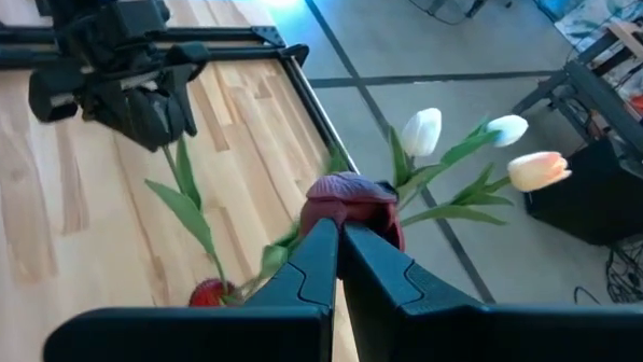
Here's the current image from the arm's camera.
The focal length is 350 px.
Measured from the camera, the spot at (15, 135) is 459 millimetres away.
Between the spot at (397, 147) and the spot at (638, 54), the one that comes first in depth is the spot at (397, 147).
The distance of the spot at (549, 315) from the spot at (638, 54) is about 2876 millimetres.
